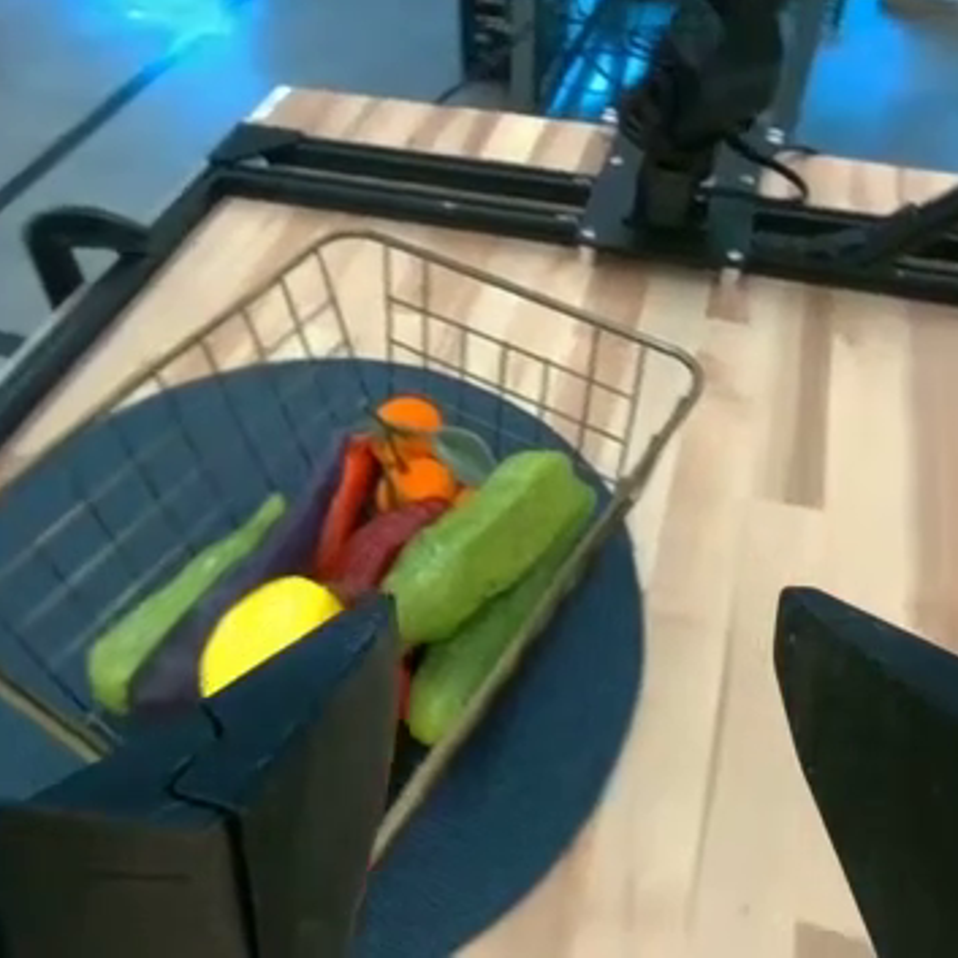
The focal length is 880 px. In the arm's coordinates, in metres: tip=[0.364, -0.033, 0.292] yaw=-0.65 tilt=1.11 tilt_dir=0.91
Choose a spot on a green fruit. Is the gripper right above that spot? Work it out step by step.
Green fruit: at (481, 546)
Going straight down, the gripper lands: below the picture
Error right in the picture ≈ -0.017 m
Error up in the picture ≈ 0.191 m
Picture right, in the arm's axes = (cos(yaw), sin(yaw)) = (cos(-0.65), sin(-0.65)) = (0.796, -0.605)
Picture up, in the arm's axes = (-sin(yaw), cos(yaw)) = (0.605, 0.796)
Move = error right × picture right + error up × picture up = -0.017 × (0.796, -0.605) + 0.191 × (0.605, 0.796) = (0.102, 0.162) m
Target = tip + move = (0.364, -0.033) + (0.102, 0.162) = (0.466, 0.129) m
Length of the move = √(0.102² + 0.162²) = 0.191 m
Lined up (within 0.02 m)? 0.191 ≥ 0.02, so no
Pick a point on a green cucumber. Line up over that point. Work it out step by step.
Green cucumber: at (457, 663)
Going straight down, the gripper lands: below the picture
Error right in the picture ≈ -0.028 m
Error up in the picture ≈ 0.152 m
Picture right, in the arm's axes = (cos(yaw), sin(yaw)) = (cos(-0.65), sin(-0.65)) = (0.796, -0.605)
Picture up, in the arm's axes = (-sin(yaw), cos(yaw)) = (0.605, 0.796)
Move = error right × picture right + error up × picture up = -0.028 × (0.796, -0.605) + 0.152 × (0.605, 0.796) = (0.070, 0.138) m
Target = tip + move = (0.364, -0.033) + (0.070, 0.138) = (0.434, 0.105) m
Length of the move = √(0.070² + 0.138²) = 0.155 m
Already lined up (within 0.02 m)? 0.155 ≥ 0.02, so no
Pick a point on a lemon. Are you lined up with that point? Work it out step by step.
Lemon: at (289, 606)
Going straight down, the gripper lands: below the picture
Error right in the picture ≈ -0.099 m
Error up in the picture ≈ 0.156 m
Picture right, in the arm's axes = (cos(yaw), sin(yaw)) = (cos(-0.65), sin(-0.65)) = (0.796, -0.605)
Picture up, in the arm's axes = (-sin(yaw), cos(yaw)) = (0.605, 0.796)
Move = error right × picture right + error up × picture up = -0.099 × (0.796, -0.605) + 0.156 × (0.605, 0.796) = (0.016, 0.184) m
Target = tip + move = (0.364, -0.033) + (0.016, 0.184) = (0.380, 0.151) m
Length of the move = √(0.016² + 0.184²) = 0.185 m
Lined up (within 0.02 m)? 0.185 ≥ 0.02, so no
